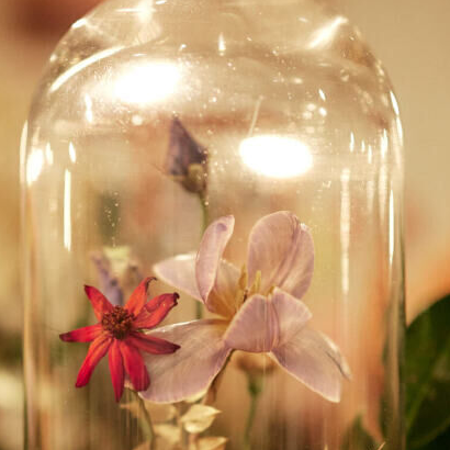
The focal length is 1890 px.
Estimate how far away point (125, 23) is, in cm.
60.2
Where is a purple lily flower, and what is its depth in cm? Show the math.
Pixel: (247, 312)
Edges: (144, 396), (313, 254)
Span in the image = sqrt((313 - 144)^2 + (396 - 254)^2) = 221 px
Actual span: about 6.5 cm
Depth = focal length * actual span / span in the image = 1890 * 6.5 / 221 = 55.6 cm
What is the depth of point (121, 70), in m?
0.59
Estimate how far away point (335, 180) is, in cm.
59.7
